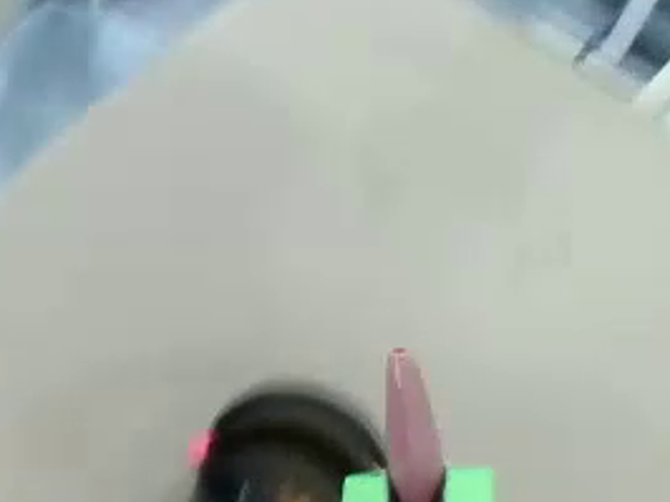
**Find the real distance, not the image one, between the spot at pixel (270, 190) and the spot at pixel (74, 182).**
I get 12.8cm.

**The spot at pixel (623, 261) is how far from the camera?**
The depth is 64.7cm.

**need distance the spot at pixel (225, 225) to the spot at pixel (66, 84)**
Somewhere around 142.1cm.

